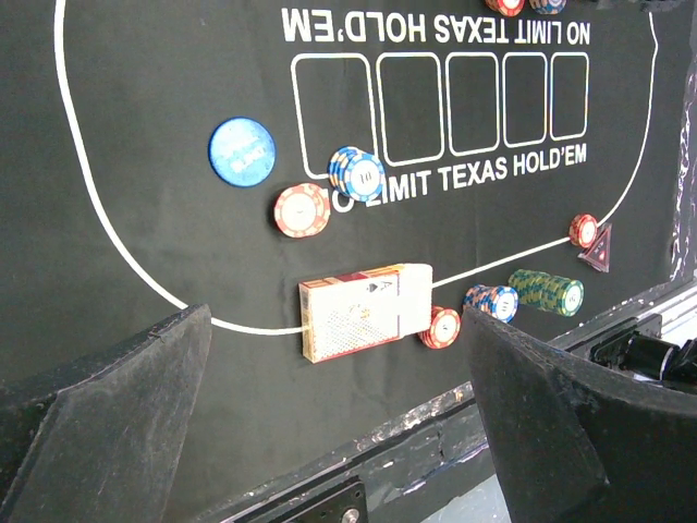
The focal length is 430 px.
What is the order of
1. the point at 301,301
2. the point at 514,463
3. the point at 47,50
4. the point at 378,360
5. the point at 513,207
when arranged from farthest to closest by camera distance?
the point at 513,207 > the point at 378,360 > the point at 301,301 > the point at 47,50 > the point at 514,463

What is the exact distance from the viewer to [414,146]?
39.3 cm

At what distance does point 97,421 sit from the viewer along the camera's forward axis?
3.06 inches

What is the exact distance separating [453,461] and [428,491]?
4.7cm

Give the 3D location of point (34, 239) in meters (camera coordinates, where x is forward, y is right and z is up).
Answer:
(0.259, -0.188, 0.016)

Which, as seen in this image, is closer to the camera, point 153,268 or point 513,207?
point 153,268

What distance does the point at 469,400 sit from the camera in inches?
20.49

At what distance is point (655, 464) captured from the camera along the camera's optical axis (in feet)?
0.203

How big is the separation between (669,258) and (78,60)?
843mm

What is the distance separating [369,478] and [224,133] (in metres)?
0.368

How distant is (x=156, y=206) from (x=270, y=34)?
0.490 feet

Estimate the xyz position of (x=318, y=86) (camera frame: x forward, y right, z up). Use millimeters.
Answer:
(334, -17, 140)

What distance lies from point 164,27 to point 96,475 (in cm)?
28.3

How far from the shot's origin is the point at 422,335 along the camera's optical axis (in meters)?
0.430

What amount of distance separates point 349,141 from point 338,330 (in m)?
0.159

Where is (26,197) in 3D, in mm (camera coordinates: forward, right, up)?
(253, -189, 40)

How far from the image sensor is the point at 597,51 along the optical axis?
0.505m

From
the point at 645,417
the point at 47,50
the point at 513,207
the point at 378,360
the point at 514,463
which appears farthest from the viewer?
the point at 513,207

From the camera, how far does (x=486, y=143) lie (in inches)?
17.25

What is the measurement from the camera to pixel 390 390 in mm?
434

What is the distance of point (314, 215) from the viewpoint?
0.338 metres

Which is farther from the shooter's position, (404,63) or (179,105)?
(404,63)

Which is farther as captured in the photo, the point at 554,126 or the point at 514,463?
the point at 554,126
